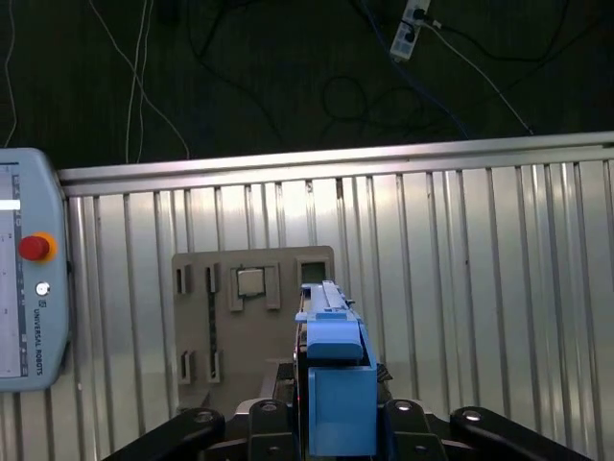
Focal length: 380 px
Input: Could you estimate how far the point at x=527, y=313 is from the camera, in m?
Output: I'd estimate 0.503 m.
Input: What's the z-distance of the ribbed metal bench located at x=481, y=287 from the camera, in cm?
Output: It's roughly 50.3 cm from the lens.
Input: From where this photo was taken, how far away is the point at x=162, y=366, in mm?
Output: I'd say 494 mm.
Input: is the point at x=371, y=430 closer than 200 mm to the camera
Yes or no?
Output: Yes.
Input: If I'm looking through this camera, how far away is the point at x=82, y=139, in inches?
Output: Approximately 52.7 in.
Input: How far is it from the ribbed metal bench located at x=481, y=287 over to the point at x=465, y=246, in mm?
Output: 58 mm
